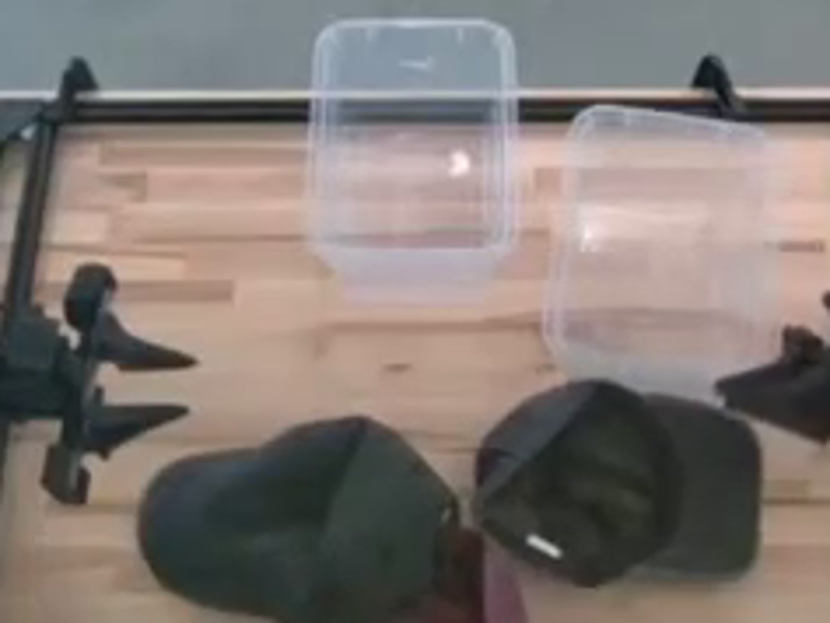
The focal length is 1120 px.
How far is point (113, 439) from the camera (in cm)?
87.7
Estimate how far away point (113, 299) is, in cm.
94.3
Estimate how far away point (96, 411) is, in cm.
84.5
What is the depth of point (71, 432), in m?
0.84
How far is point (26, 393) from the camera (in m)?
0.83
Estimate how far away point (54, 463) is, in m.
0.82
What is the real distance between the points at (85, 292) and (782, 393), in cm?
54.8
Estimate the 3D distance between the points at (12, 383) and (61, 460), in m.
0.07
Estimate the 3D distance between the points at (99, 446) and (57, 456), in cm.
4.3
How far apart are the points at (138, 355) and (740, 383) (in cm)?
48.2
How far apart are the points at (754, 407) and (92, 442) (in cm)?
50.5
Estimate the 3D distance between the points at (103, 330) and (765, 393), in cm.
51.4
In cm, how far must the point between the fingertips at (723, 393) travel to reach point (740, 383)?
2.5
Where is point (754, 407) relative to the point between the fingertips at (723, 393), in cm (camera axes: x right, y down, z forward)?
1.8, 0.8, -2.5
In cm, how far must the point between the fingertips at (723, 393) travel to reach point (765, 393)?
3.8
